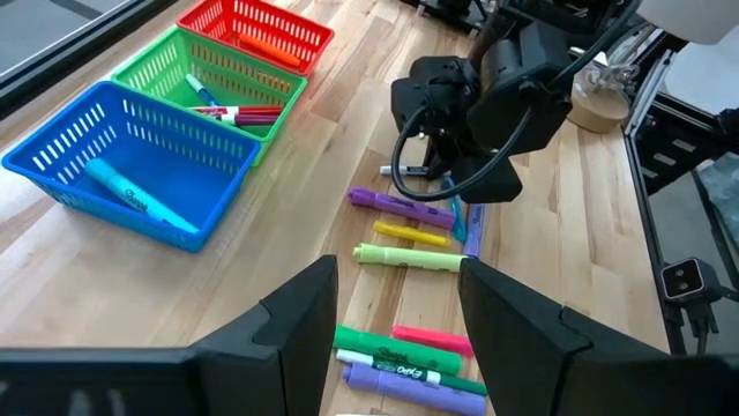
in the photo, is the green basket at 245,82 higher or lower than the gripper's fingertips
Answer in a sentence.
The green basket at 245,82 is higher in the photo.
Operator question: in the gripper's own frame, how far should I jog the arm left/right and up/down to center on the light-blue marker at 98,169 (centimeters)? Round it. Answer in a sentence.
The sideways and vertical offset from the gripper's axis to the light-blue marker at 98,169 is 25 cm to the left and 2 cm down.
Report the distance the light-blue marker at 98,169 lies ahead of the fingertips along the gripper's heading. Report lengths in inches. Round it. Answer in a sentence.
The light-blue marker at 98,169 lies ahead of the gripper tips, along the gripper axis, by 9 in.
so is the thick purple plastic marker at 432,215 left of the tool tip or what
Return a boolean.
False
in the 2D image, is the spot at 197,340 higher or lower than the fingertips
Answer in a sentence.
The spot at 197,340 is lower in the 2D image.
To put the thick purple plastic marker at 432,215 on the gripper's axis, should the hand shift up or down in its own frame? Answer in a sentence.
In the tool frame, pointing straight at the thick purple plastic marker at 432,215 requires the gripper to move down.
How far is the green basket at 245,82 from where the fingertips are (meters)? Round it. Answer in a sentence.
Measured at the fingertips, my distance to the green basket at 245,82 is 0.39 m.
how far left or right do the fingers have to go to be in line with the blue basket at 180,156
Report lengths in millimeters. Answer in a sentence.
The side offset from the fingertips to the blue basket at 180,156 works out to 202 mm to the left.
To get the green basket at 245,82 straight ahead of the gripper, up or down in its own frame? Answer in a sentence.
In the gripper frame, the vertical direction toward the green basket at 245,82 is up.
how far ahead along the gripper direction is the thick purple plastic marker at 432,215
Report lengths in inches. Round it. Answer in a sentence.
Only counting the approach direction, the thick purple plastic marker at 432,215 is forward of the fingertip plane by 11 in.
